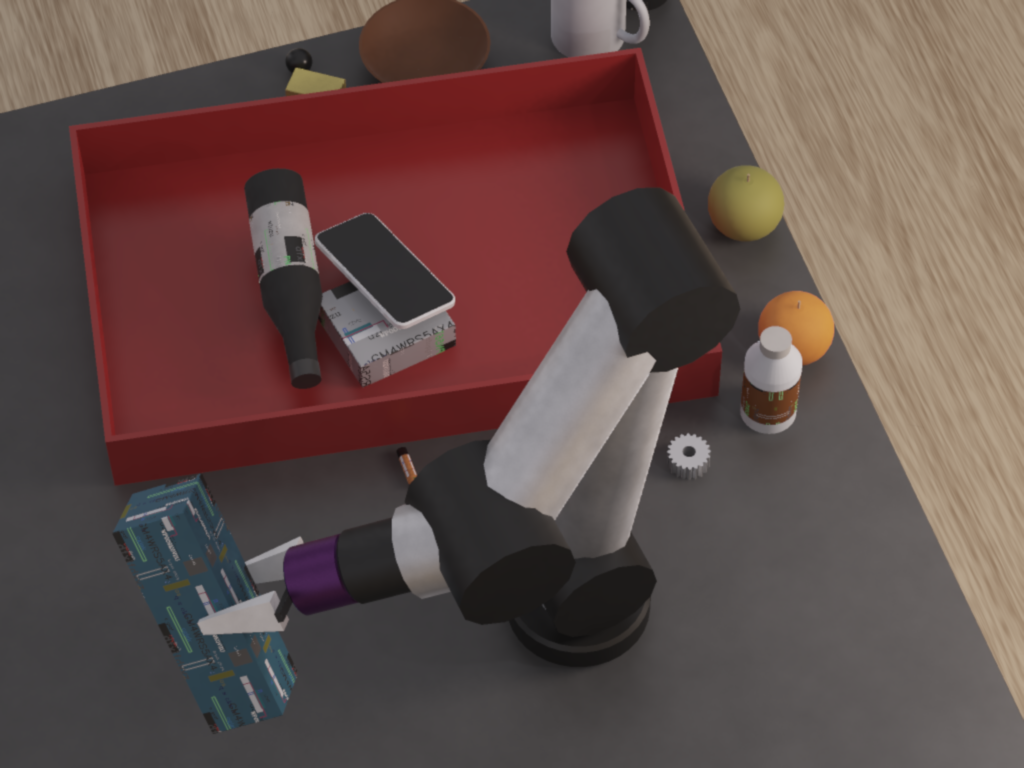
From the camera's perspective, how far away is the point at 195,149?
3077mm

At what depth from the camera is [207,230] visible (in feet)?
9.96

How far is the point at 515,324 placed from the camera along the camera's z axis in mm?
2962

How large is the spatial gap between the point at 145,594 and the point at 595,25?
954 mm

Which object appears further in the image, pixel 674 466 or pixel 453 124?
pixel 453 124

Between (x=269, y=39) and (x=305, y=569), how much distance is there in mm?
1833

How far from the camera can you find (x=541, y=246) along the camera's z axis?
3.02m

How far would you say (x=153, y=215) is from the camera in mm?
3047

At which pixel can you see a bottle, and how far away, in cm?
[287,266], 289.9 cm

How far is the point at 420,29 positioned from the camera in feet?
10.46

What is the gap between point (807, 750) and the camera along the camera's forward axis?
2682mm

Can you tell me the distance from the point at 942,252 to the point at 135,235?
1.30 metres

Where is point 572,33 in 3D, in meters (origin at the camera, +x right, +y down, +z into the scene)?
(0.065, -0.374, 3.138)

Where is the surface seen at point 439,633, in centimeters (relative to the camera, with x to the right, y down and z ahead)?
(-6.8, 23.4, 275.7)

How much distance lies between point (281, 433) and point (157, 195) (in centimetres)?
36.5

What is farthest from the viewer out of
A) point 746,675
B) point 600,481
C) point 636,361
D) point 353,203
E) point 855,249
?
point 855,249

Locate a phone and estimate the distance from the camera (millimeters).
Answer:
[384, 270], 2938 millimeters

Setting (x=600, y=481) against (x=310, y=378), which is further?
(x=310, y=378)

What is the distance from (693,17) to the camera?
415.9cm
